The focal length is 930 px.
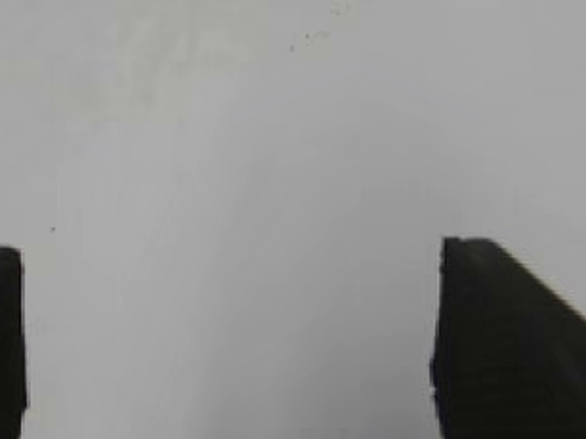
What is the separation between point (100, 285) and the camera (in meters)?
0.38

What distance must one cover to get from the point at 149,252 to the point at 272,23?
5.44 inches

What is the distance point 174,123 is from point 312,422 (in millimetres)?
147

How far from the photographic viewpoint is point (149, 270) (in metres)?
0.38

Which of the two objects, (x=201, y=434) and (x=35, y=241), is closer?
(x=201, y=434)

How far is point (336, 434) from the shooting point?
353 mm

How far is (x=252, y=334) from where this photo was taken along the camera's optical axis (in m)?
0.37

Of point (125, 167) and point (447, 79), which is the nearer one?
point (125, 167)

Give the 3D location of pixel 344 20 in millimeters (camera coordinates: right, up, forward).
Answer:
(26, 99, 458)

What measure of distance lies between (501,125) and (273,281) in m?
0.13

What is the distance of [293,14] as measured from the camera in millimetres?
457

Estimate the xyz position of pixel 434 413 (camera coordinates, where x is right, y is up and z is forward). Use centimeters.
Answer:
(5.2, -7.0, 35.9)

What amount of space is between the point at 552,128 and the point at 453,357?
0.33 m

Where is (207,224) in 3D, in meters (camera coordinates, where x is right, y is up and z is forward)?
(-0.036, -0.002, 0.394)

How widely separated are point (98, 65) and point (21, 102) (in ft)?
0.13

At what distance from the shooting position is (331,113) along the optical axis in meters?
0.43

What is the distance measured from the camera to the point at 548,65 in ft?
1.47

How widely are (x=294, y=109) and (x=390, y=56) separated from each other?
0.06m

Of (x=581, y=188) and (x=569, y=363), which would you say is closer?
(x=569, y=363)

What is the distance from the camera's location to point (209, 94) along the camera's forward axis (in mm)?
429

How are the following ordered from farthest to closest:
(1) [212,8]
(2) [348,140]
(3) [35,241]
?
(1) [212,8]
(2) [348,140]
(3) [35,241]

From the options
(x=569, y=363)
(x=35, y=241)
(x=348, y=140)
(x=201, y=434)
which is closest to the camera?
(x=569, y=363)

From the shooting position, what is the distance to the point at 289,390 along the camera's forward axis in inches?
14.17
